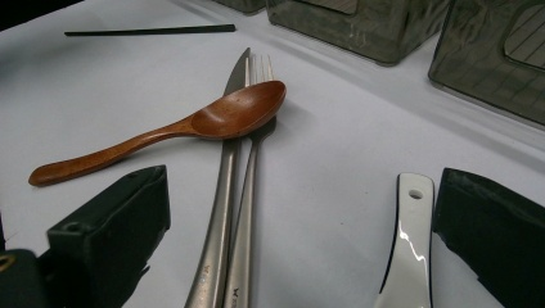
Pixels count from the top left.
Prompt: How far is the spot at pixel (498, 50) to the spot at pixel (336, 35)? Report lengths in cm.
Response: 11.4 cm

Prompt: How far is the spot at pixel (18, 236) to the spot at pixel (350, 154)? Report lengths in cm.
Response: 20.3 cm

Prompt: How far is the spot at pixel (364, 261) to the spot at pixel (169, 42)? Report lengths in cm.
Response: 28.9 cm

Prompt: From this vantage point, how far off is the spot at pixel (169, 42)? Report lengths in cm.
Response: 30.2 cm

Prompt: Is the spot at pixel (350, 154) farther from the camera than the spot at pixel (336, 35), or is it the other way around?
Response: the spot at pixel (336, 35)

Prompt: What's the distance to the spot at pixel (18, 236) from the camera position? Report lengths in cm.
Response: 16.6 cm

